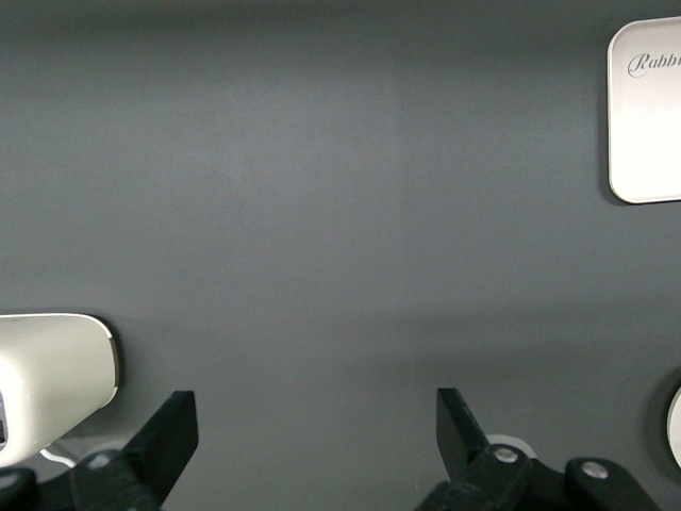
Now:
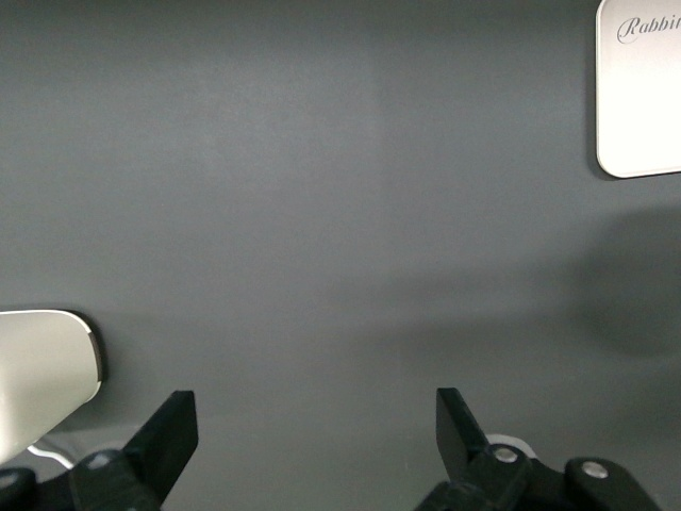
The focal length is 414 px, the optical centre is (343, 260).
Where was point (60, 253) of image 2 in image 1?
[87, 260]
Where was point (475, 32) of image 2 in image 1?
[493, 62]
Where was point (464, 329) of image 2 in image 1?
[478, 347]
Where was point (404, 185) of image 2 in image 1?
[423, 204]
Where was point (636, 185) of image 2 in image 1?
[649, 211]
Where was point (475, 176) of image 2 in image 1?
[491, 197]
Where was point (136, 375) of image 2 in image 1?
[152, 382]
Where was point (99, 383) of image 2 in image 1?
[116, 389]
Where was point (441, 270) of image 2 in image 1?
[456, 288]
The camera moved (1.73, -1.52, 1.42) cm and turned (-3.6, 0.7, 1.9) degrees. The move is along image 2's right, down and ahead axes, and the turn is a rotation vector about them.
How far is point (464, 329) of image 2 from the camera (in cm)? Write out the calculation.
Match in image 1: (478, 347)
Lens distortion: small
Corrected for the turn = (478, 347) rotated by (3.6, -0.7, -1.9) degrees = (473, 316)
Shift in y = 316 − 329 = -13 px
Pixels from centre = 316 − 260 = 56 px
Depth = (focal length × move down − pixels from centre × move ahead) / shift = (414 × (-1.52) − 56 × 1.42) / (-13) = (-629.28 − 79.52) / (-13) = -708.8 / (-13) = 54.5 cm
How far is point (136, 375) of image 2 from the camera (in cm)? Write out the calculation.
Match in image 1: (152, 382)
Lens distortion: small
Corrected for the turn = (152, 382) rotated by (3.6, -0.7, -1.9) degrees = (153, 361)
Shift in x = 153 − 136 = 17 px
Pixels from centre = 153 − 343 = -190 px
Depth = (focal length × move right − pixels from centre × move ahead) / shift = (414 × 1.73 − (-190) × 1.42) / 17 = (716.22 − (-269.8)) / 17 = 986.02 / 17 = 58.0 cm
